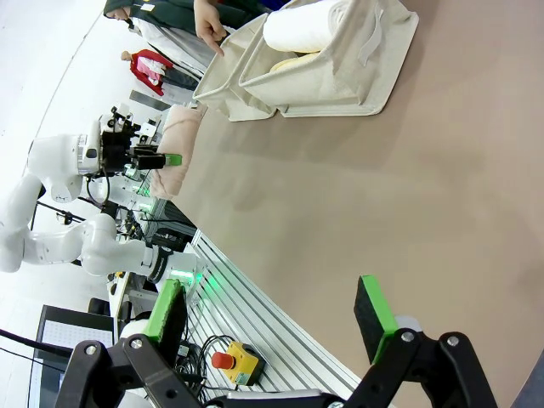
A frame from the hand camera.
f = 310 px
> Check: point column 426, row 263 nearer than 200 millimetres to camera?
no
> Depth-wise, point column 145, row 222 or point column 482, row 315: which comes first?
point column 482, row 315
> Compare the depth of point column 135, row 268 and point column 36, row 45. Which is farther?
point column 36, row 45
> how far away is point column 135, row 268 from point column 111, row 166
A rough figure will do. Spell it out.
four hundred eighty-three millimetres
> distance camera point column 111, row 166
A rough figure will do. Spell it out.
five hundred seventy-six millimetres
